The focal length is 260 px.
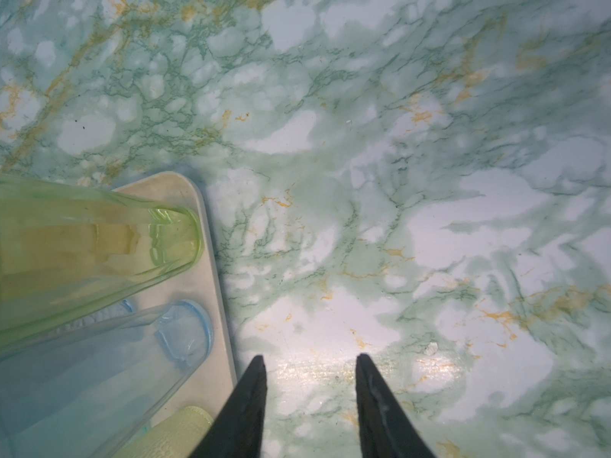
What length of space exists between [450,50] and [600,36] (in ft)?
0.285

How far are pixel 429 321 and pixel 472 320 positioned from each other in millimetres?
28

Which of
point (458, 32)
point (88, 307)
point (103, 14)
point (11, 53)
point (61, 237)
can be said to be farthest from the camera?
point (11, 53)

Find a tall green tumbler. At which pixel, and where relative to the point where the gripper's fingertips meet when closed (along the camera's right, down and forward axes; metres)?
[61, 253], offset (-0.115, -0.038, 0.024)

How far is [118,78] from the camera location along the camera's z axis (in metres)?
0.253

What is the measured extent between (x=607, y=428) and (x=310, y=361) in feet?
0.638

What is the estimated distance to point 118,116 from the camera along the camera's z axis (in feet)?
0.834

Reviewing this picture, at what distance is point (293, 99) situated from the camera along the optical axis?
0.211 metres

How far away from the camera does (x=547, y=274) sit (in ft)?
0.565

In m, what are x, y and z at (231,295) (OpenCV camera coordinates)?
(-0.065, 0.055, 0.230)

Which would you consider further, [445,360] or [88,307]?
[445,360]

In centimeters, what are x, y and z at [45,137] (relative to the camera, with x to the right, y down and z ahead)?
(-28.8, -9.4, 27.9)

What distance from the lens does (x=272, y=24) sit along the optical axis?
0.213m

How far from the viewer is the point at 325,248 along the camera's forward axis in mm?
208

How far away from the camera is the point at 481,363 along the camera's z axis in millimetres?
184

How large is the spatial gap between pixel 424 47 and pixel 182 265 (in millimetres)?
244

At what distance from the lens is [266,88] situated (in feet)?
0.708

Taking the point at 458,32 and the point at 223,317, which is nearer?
the point at 458,32

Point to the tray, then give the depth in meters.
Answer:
(219, 316), 0.227 meters
